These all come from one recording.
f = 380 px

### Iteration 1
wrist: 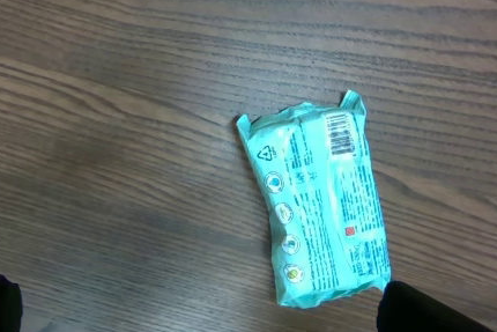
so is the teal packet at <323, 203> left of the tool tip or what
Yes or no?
No
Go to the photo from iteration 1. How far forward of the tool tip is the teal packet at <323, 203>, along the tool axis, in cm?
12.1 centimetres

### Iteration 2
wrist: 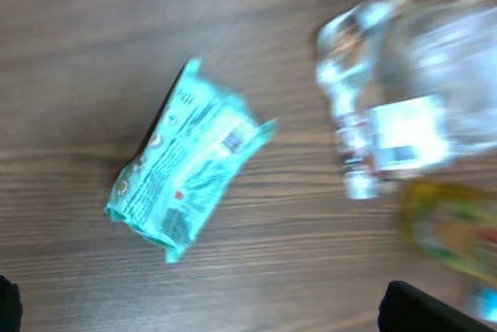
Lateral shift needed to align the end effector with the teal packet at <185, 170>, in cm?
Left by 0.7 centimetres
